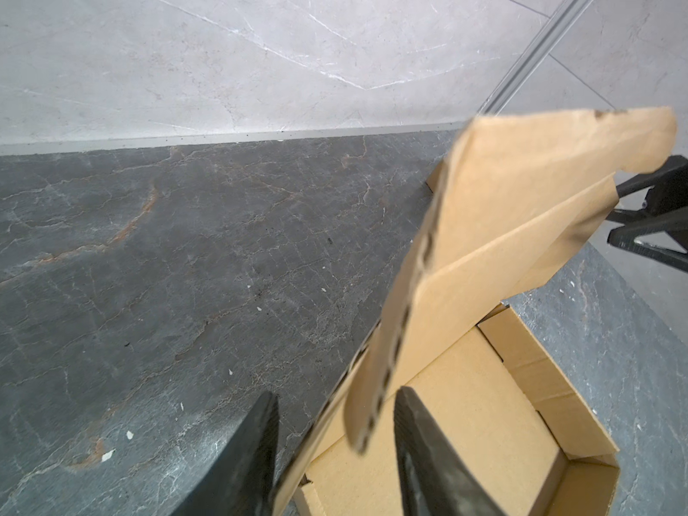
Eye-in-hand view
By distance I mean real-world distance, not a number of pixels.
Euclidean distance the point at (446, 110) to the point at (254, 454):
736 millimeters.
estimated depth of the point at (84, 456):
190 millimeters.
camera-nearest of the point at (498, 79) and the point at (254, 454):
The point at (254, 454).
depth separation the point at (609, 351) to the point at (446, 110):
188 millimeters.
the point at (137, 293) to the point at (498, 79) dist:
813 millimeters.
